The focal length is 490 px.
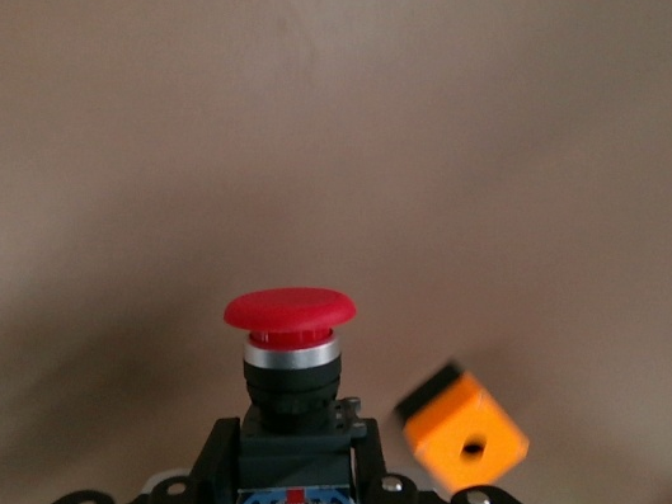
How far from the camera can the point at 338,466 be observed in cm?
13.5

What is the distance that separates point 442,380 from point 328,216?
182 millimetres

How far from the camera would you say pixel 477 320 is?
446 millimetres

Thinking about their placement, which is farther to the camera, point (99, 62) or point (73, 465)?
point (73, 465)

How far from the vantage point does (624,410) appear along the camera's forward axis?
50.2 cm

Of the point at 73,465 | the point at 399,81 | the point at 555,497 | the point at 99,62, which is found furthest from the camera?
the point at 555,497

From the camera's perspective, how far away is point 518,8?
384mm

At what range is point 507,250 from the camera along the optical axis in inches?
17.10

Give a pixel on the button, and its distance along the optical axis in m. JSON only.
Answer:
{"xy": [288, 364], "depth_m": 0.133}

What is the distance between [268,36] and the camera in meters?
0.36

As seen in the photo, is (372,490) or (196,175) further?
(196,175)

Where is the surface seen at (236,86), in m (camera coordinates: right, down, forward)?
(-0.073, -0.122, 0.364)

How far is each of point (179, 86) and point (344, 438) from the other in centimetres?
30.4

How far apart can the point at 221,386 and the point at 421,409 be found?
0.17 metres

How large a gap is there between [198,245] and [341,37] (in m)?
0.19

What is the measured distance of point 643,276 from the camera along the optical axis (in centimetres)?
46.5

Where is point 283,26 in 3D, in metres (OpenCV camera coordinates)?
(-0.038, -0.164, 0.359)

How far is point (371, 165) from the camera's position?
0.40 meters
